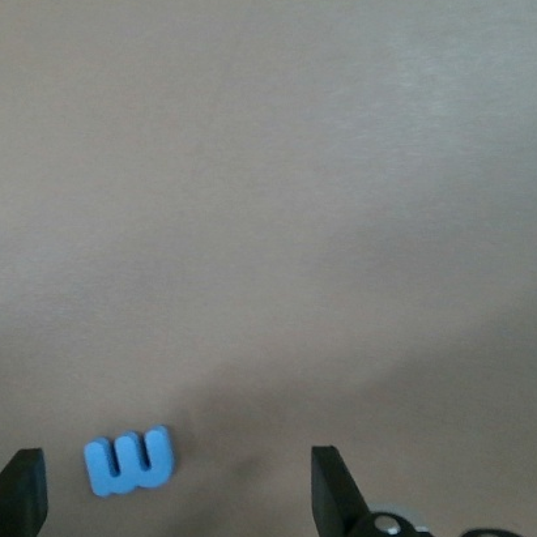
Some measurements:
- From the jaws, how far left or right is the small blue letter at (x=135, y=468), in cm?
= left: 2.2
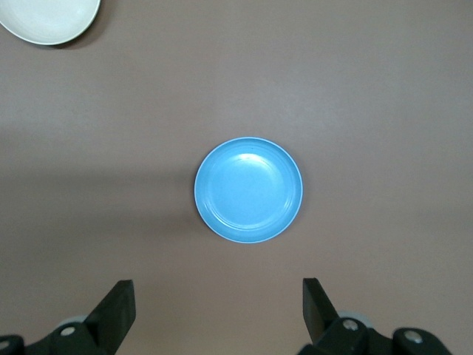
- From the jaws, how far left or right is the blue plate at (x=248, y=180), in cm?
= right: 3.4
